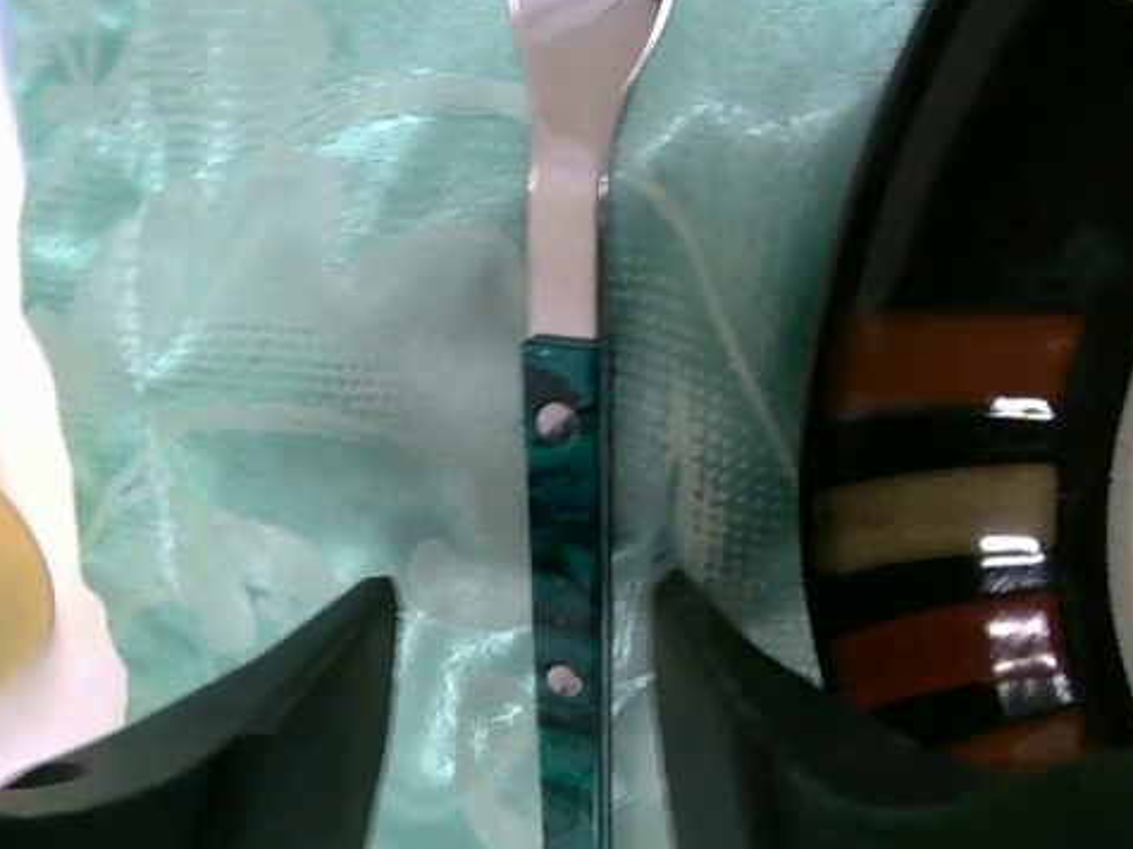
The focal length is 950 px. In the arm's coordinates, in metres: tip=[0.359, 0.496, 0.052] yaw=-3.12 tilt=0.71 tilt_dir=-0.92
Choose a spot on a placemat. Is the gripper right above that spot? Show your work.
Placemat: at (242, 325)
Where the gripper would land: (529, 590)
Gap right in the image: about -0.057 m
Gap up in the image: about 0.038 m
Image right, in the arm's axes = (cos(yaw), sin(yaw)) = (cos(-3.12), sin(-3.12)) = (-1.000, -0.022)
Image up, in the arm's axes = (-sin(yaw), cos(yaw)) = (0.022, -1.000)
Move = gap right * image right + gap up * image up = -0.057 * (-1.000, -0.022) + 0.038 * (0.022, -1.000) = (0.058, -0.037) m
New position = tip + move = (0.359, 0.496) + (0.058, -0.037) = (0.417, 0.459) m
Distance to move = sqrt(0.058^2 + (-0.037)^2) = 0.069 m
Lined up (within 0.02 m)? 0.069 >= 0.02, so no
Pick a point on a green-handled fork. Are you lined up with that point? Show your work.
Green-handled fork: at (568, 468)
Where the gripper would land: (529, 590)
Gap right in the image: about 0.008 m
Gap up in the image: about 0.022 m
Image right, in the arm's axes = (cos(yaw), sin(yaw)) = (cos(-3.12), sin(-3.12)) = (-1.000, -0.022)
Image up, in the arm's axes = (-sin(yaw), cos(yaw)) = (0.022, -1.000)
Move = gap right * image right + gap up * image up = 0.008 * (-1.000, -0.022) + 0.022 * (0.022, -1.000) = (-0.008, -0.022) m
New position = tip + move = (0.359, 0.496) + (-0.008, -0.022) = (0.351, 0.474) m
Distance to move = sqrt((-0.008)^2 + (-0.022)^2) = 0.023 m
Lined up (within 0.02 m)? 0.023 >= 0.02, so no
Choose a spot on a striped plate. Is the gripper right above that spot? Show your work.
Striped plate: at (933, 513)
Where the gripper would land: (529, 590)
Gap right in the image: about 0.059 m
Gap up in the image: about 0.024 m
Image right, in the arm's axes = (cos(yaw), sin(yaw)) = (cos(-3.12), sin(-3.12)) = (-1.000, -0.022)
Image up, in the arm's axes = (-sin(yaw), cos(yaw)) = (0.022, -1.000)
Move = gap right * image right + gap up * image up = 0.059 * (-1.000, -0.022) + 0.024 * (0.022, -1.000) = (-0.058, -0.025) m
New position = tip + move = (0.359, 0.496) + (-0.058, -0.025) = (0.301, 0.471) m
Distance to move = sqrt((-0.058)^2 + (-0.025)^2) = 0.063 m
Lined up (within 0.02 m)? 0.063 >= 0.02, so no
